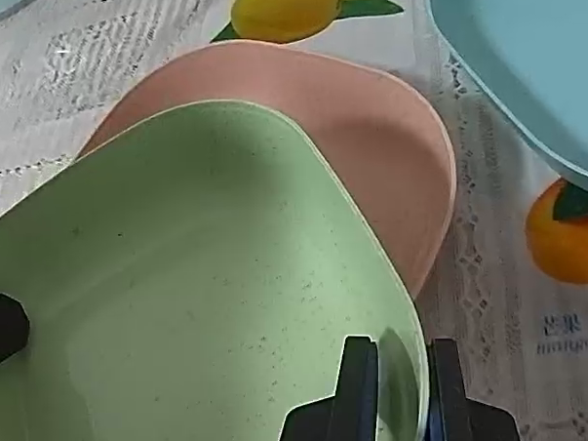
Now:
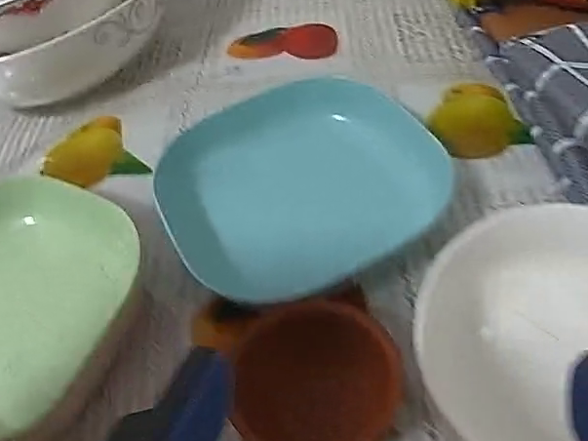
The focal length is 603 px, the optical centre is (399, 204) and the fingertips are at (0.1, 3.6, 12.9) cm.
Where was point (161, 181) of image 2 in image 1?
[433, 18]
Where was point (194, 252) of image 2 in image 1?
[521, 118]
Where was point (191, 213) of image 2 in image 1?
[491, 64]
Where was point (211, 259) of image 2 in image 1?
[544, 128]
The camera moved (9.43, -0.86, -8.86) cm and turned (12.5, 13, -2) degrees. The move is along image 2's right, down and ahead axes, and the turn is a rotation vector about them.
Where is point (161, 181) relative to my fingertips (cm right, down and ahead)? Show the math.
Match in image 1: (433, 18)
Lens distortion: too large to triangulate
Depth ~ 30.1 cm
Right of the camera ~ -12.6 cm
Down from the camera ~ -1.2 cm
Offset = (right, down, depth) - fingertips = (-12.6, -1.2, 30.1) - (0.1, 3.6, 12.9) = (-12.7, -4.8, 17.2) cm
Between the fingers? no
